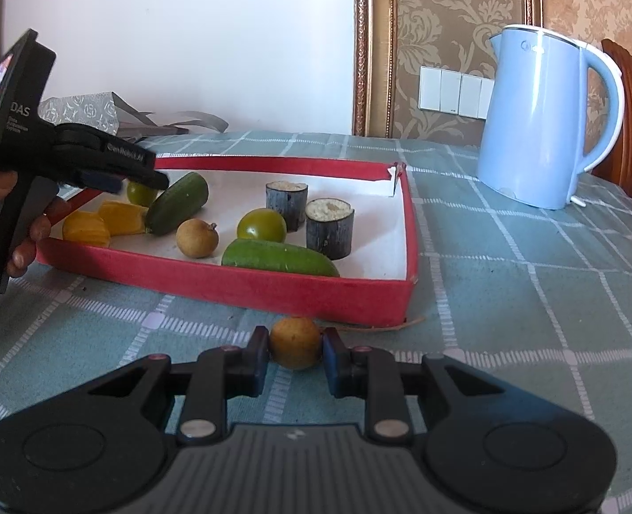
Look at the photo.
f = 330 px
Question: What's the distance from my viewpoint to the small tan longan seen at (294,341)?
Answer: About 13.2 cm

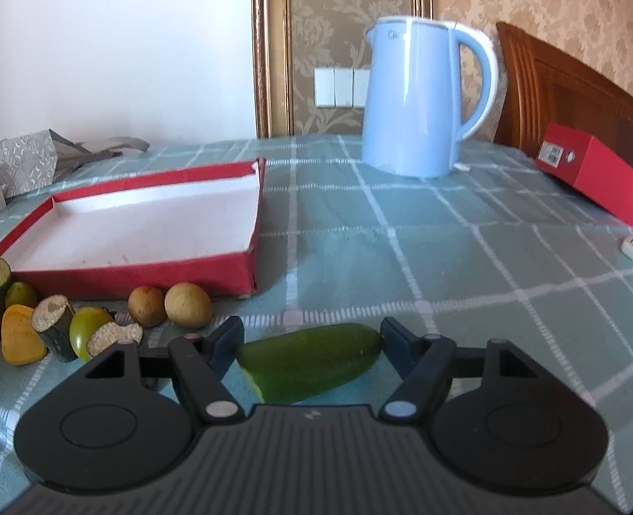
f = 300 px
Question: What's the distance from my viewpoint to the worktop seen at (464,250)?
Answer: About 25.6 cm

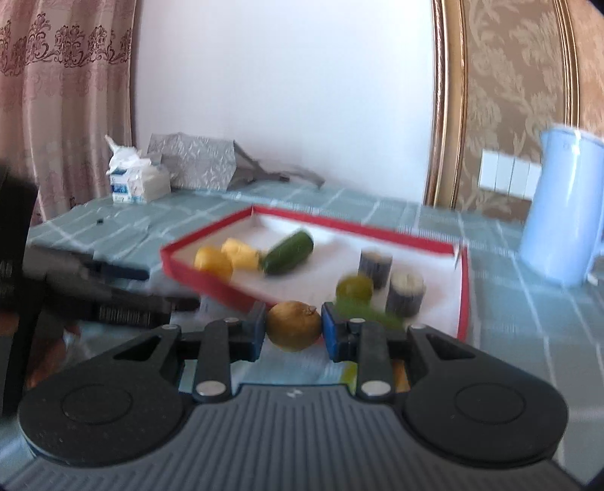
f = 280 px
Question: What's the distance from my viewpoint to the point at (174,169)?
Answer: About 64.8 cm

